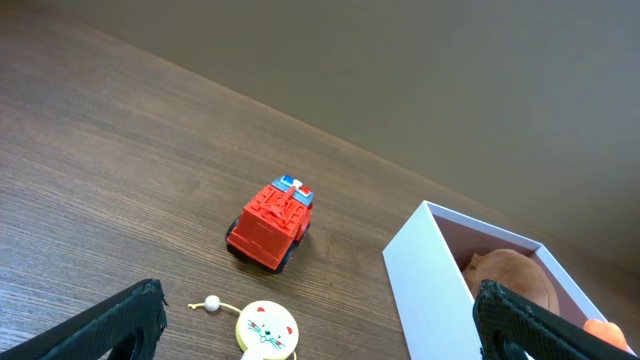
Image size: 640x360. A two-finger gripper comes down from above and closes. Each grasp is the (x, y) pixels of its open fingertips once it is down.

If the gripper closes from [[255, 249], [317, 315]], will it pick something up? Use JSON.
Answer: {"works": false, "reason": "finger_hits_object"}

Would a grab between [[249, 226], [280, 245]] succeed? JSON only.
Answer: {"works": false, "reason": "too_narrow"}

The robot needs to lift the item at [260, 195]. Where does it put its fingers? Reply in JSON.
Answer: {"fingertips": [[238, 207], [296, 259]]}

